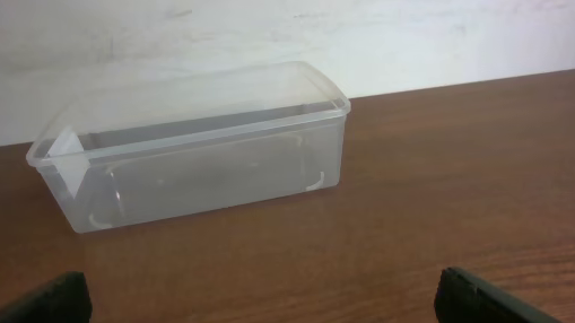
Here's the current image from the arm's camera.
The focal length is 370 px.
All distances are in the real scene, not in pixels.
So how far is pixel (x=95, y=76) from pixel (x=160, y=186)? 11.9 inches
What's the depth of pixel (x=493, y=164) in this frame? 17.6 inches
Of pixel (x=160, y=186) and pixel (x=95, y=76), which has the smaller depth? Pixel (x=160, y=186)
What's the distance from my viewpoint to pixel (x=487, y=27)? 24.8 inches
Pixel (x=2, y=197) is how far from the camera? 17.4 inches
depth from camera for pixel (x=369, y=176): 17.2 inches
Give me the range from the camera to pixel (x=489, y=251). 13.0 inches
